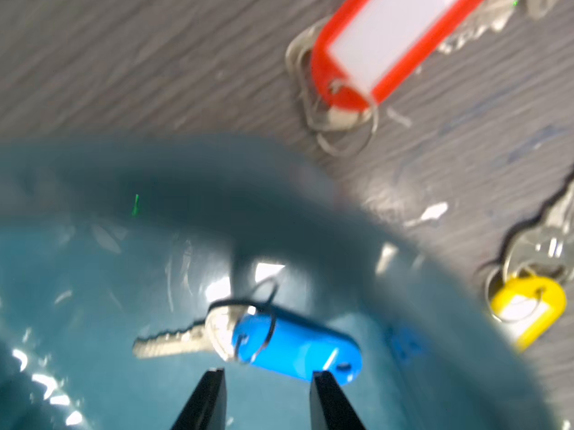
**If a wiper moved leftward across the whole photo, which would it pass later, the yellow tag @ x=529, y=303 or the blue tag @ x=306, y=349?**
The blue tag.

**In a horizontally flipped copy of this photo, is the blue tag @ x=306, y=349 to the left or right of the yellow tag @ x=529, y=303?**
Right.

